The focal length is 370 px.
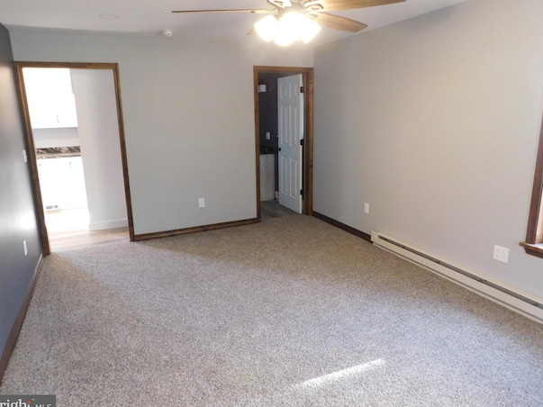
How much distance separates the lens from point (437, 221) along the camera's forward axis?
338 cm

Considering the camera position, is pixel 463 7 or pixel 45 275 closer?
pixel 463 7

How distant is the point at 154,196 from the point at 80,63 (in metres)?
1.60

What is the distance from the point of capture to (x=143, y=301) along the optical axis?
9.91 ft

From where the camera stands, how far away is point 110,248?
427 centimetres

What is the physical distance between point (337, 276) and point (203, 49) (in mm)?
2995

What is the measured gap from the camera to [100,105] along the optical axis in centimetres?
476

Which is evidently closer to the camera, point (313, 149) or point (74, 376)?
point (74, 376)

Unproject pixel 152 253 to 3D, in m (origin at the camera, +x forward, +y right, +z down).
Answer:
(4.07, -1.29, 0.54)

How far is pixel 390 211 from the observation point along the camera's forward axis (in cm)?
392

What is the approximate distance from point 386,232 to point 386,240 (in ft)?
0.37

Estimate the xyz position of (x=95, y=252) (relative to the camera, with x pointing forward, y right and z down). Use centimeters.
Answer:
(415, -194, 54)

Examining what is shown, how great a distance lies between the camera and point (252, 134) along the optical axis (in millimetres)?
4829

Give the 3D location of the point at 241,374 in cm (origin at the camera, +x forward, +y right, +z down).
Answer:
(216, -17, 98)

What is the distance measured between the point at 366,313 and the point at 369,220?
165 centimetres

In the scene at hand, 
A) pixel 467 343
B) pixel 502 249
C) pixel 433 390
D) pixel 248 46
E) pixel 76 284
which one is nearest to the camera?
pixel 433 390

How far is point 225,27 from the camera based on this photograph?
11.6 feet

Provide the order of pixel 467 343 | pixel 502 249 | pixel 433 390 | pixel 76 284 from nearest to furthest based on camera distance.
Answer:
pixel 433 390
pixel 467 343
pixel 502 249
pixel 76 284

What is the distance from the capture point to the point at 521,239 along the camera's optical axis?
2699 millimetres

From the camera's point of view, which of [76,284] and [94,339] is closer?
[94,339]

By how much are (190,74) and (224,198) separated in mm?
1565

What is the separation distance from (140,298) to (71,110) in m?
4.11

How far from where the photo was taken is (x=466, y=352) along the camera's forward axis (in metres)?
2.32
